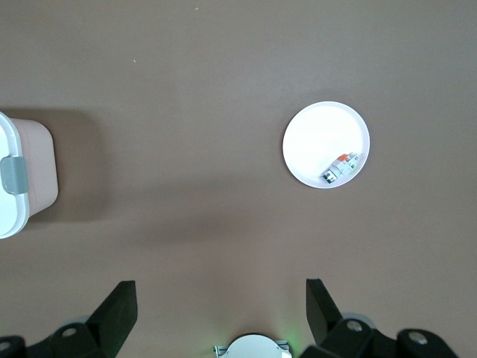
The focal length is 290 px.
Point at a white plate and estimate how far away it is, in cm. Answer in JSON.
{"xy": [326, 130], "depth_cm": 61.8}
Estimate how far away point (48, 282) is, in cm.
69.7
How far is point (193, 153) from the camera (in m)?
0.635
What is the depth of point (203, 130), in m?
0.626
